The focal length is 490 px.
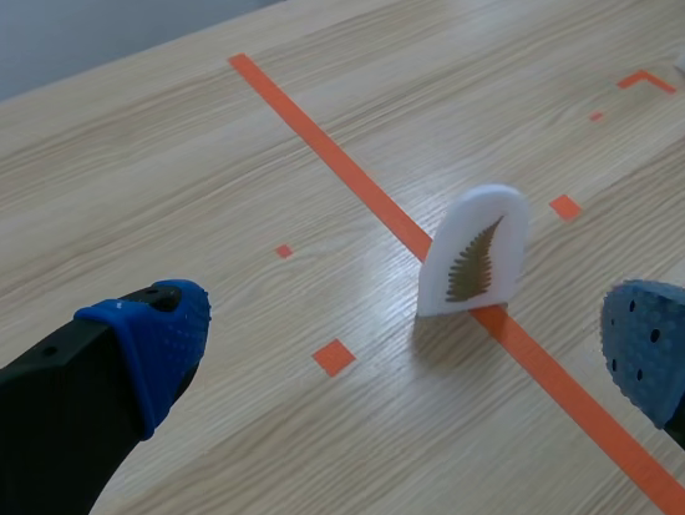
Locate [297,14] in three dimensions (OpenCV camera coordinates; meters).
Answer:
(-0.048, -0.261, 0.541)

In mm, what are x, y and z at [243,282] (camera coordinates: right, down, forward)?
(-68, 17, 341)

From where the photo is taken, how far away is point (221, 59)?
495 mm

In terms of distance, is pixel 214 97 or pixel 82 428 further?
pixel 214 97

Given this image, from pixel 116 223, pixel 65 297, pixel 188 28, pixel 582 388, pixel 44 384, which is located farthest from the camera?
pixel 188 28

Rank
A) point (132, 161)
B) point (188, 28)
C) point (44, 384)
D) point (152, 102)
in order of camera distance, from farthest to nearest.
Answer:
point (188, 28) > point (152, 102) > point (132, 161) > point (44, 384)

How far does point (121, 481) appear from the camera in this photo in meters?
0.267

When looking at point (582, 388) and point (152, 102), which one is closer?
point (582, 388)

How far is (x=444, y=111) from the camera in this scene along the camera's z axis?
441 mm

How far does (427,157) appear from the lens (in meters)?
0.407

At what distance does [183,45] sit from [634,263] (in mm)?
462

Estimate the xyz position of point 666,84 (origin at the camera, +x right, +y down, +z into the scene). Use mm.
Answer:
(311, -166, 457)

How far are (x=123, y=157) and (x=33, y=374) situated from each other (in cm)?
38.5

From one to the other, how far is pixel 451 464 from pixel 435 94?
32.9cm

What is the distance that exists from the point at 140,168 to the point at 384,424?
28.4 cm

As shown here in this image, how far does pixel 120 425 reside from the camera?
3.52 inches

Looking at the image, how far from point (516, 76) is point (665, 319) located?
0.437m

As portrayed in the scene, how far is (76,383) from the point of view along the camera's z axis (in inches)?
3.07

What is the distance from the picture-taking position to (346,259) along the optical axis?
0.349 meters

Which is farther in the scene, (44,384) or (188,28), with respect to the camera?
(188,28)

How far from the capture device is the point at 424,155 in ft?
1.342

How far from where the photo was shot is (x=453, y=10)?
0.539m

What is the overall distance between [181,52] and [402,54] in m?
0.220
